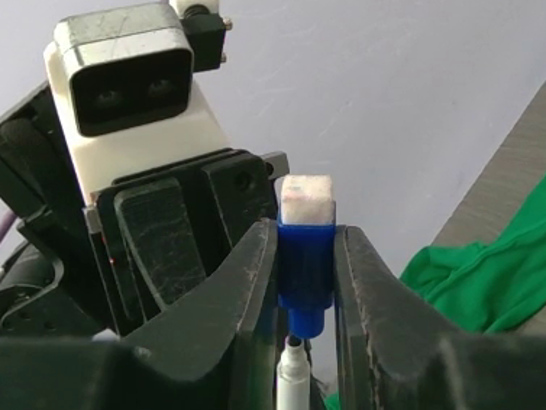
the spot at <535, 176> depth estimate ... 65 cm
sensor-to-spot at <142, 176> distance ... 22 cm
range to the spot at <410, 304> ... 9 cm
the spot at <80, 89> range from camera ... 21 cm
